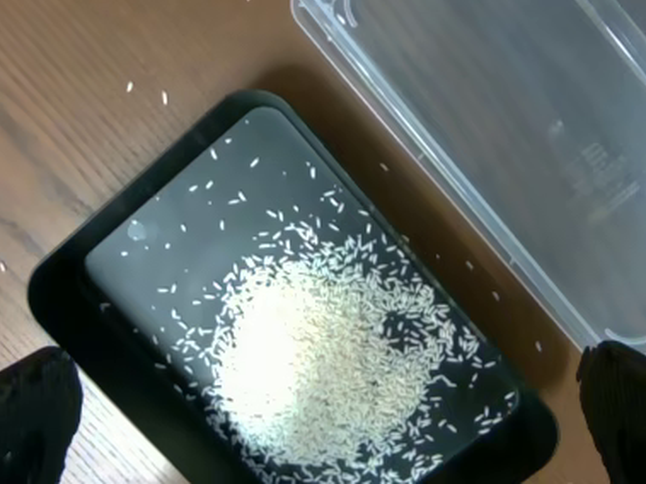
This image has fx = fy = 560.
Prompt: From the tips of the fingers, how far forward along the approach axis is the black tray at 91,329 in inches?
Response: ~7.6 in

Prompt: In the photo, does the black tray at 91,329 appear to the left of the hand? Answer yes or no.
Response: yes

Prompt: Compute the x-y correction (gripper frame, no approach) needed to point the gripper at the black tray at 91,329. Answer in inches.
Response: left: 5.7 in, then down: 6.4 in

